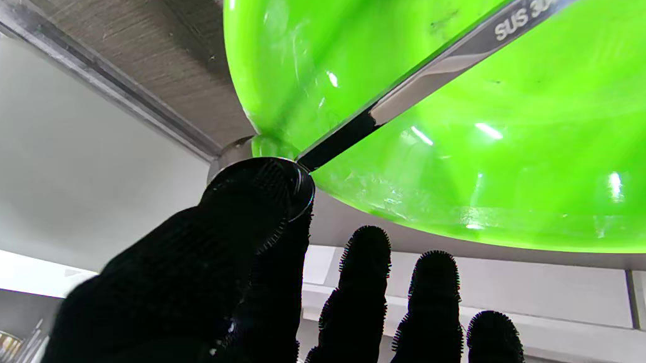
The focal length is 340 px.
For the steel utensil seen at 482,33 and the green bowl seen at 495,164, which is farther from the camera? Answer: green bowl
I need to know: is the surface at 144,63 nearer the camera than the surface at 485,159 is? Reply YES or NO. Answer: NO.
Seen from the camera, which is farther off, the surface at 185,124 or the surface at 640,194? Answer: surface at 185,124
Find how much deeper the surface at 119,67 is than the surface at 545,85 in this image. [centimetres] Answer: 5.8
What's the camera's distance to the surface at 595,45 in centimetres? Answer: 11.4
